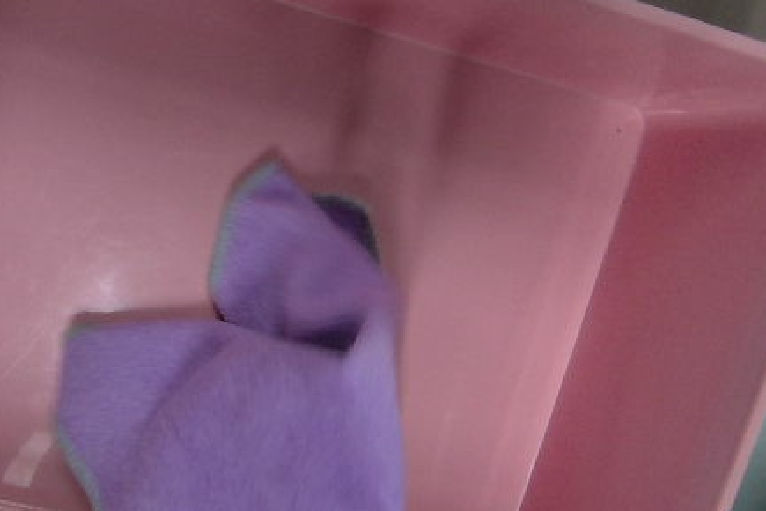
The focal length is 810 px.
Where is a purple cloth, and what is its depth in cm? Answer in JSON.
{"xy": [250, 499], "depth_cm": 30.8}
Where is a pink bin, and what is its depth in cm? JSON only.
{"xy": [707, 288], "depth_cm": 28.0}
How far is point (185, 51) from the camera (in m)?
0.305
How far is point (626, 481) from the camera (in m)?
0.296
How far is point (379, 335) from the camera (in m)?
0.290
